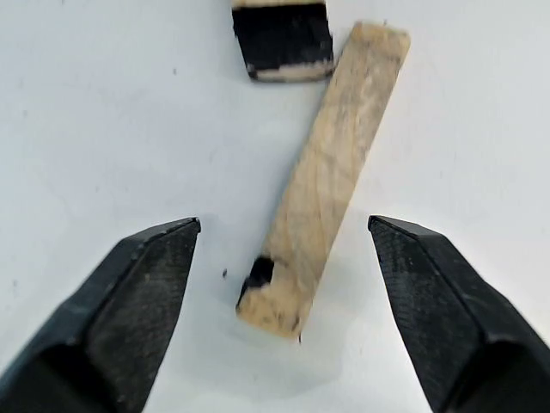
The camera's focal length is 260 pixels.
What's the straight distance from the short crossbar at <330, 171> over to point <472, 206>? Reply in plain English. Somewhere around 64 mm.
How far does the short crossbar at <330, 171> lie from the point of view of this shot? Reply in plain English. 105 mm from the camera.
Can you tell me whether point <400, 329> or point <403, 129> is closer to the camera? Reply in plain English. Point <400, 329>, I think.
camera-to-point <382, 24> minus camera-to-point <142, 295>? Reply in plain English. My estimate is 56 mm.
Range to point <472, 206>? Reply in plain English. Close to 112 mm.
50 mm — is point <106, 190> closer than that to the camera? No
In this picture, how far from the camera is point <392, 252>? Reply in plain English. 83 mm from the camera.
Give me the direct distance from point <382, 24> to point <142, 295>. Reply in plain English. approx 145 mm
